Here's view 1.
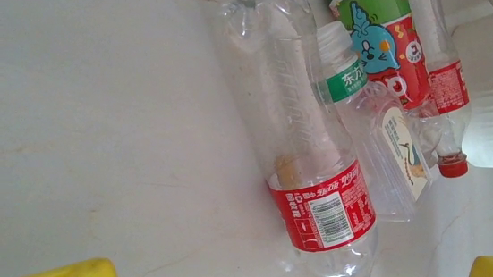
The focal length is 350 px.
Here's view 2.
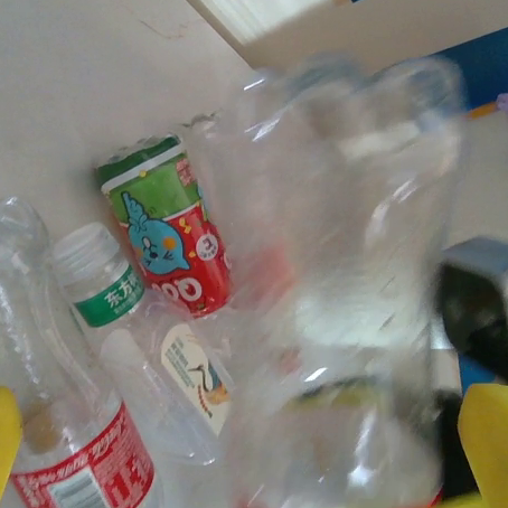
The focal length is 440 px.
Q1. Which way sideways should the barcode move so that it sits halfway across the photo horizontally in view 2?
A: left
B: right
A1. B

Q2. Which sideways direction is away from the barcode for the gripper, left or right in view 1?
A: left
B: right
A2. A

